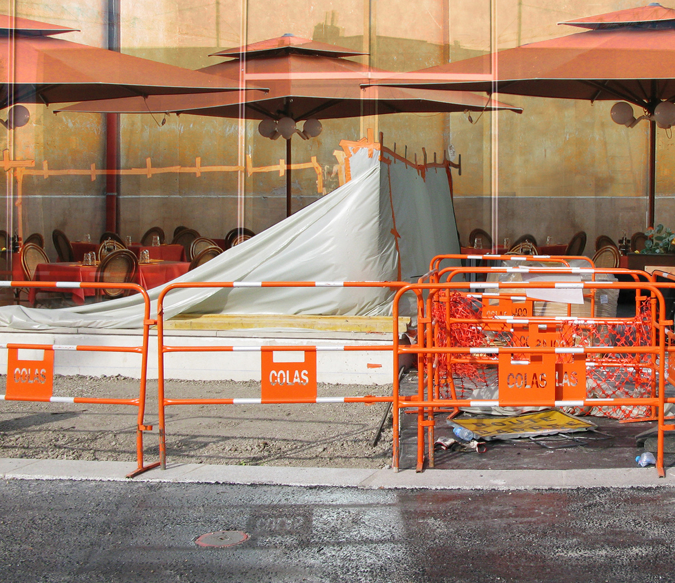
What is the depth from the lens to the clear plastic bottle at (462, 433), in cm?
488.7
